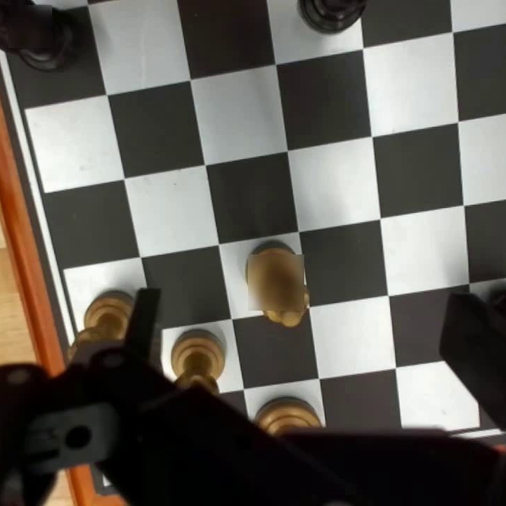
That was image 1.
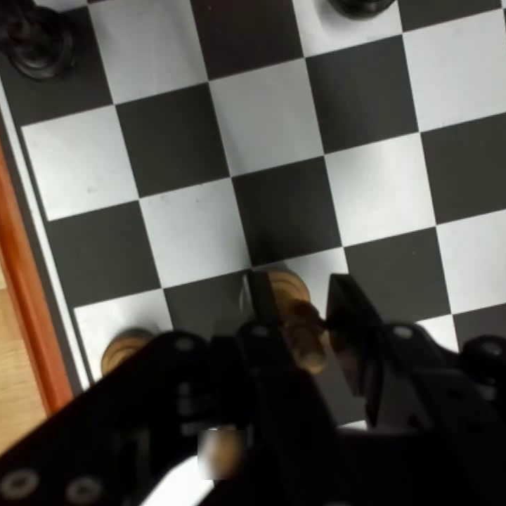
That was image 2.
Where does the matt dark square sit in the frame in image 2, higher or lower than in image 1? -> lower
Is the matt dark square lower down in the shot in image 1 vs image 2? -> no
